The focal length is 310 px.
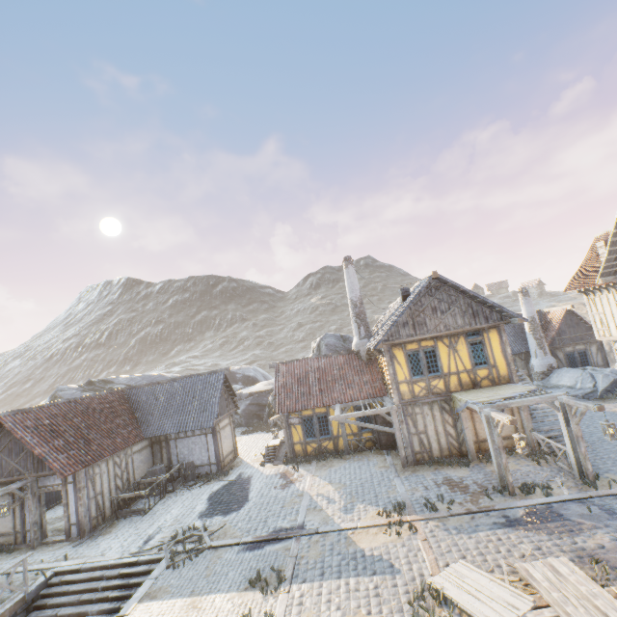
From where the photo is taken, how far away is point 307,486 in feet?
48.3

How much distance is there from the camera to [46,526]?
14.1 metres

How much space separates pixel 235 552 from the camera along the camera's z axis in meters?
10.7

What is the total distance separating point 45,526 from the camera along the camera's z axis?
14.0m

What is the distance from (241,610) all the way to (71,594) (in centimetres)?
734

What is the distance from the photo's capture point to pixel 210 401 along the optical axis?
756 inches

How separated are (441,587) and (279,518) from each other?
6.75m

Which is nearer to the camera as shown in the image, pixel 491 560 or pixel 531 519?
pixel 491 560

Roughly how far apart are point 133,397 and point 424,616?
65.5 ft

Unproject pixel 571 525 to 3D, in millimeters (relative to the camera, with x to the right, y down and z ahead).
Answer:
(7671, 6348, 9008)

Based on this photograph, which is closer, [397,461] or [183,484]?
[397,461]

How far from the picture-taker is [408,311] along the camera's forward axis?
50.5ft

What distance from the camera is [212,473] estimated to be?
1814 centimetres

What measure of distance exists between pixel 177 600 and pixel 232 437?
12.2m

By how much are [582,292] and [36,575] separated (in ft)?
94.1

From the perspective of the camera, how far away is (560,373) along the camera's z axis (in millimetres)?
22719

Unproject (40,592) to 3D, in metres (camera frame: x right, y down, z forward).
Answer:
(-9.51, 10.09, 10.96)

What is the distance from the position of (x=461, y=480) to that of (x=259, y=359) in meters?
59.2

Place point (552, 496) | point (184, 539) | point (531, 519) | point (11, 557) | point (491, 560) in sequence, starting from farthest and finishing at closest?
point (11, 557)
point (184, 539)
point (552, 496)
point (531, 519)
point (491, 560)

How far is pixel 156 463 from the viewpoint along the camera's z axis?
747 inches

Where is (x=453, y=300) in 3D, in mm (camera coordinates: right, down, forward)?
(7165, -405, 15234)

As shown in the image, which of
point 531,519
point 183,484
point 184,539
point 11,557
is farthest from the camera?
point 183,484
